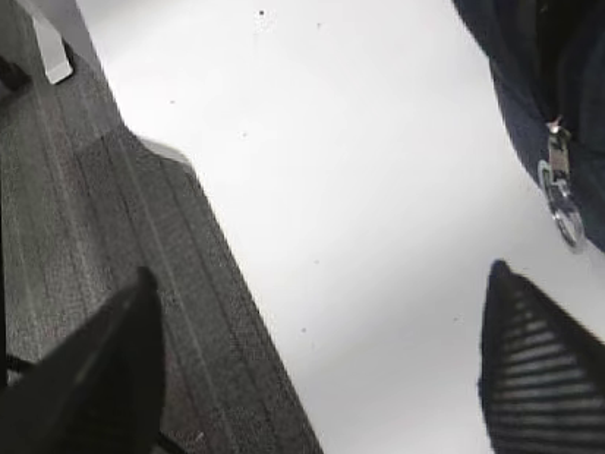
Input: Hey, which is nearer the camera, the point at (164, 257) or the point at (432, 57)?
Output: the point at (432, 57)
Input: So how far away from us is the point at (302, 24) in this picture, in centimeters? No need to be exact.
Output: approx. 40cm
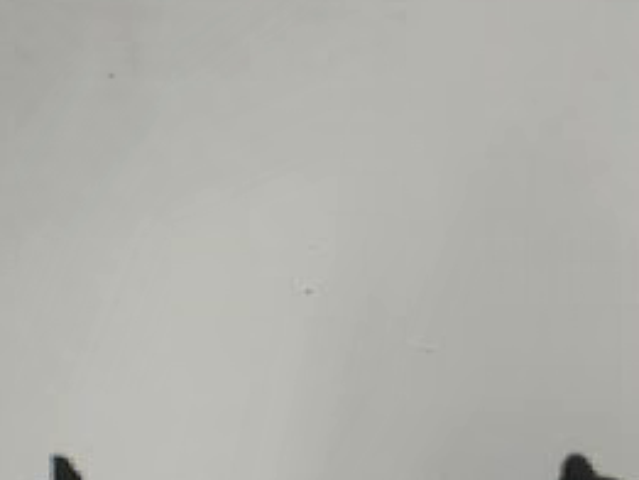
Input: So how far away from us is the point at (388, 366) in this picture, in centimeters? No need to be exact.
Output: approx. 39cm
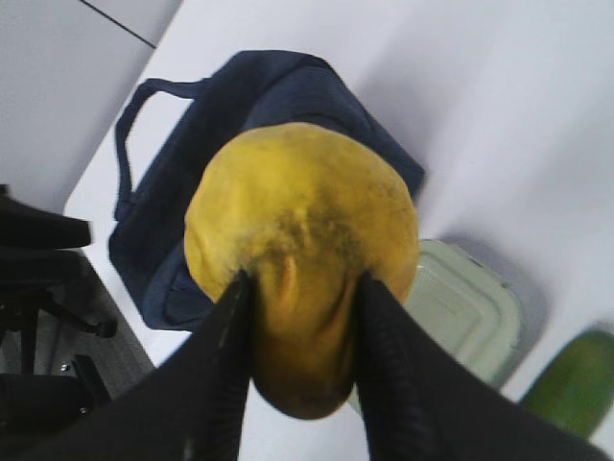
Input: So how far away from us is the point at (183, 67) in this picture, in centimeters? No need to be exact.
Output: approx. 70cm
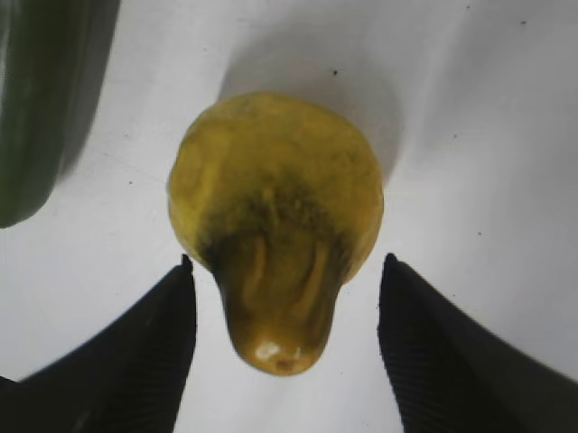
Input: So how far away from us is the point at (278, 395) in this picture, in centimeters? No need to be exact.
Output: approx. 24cm
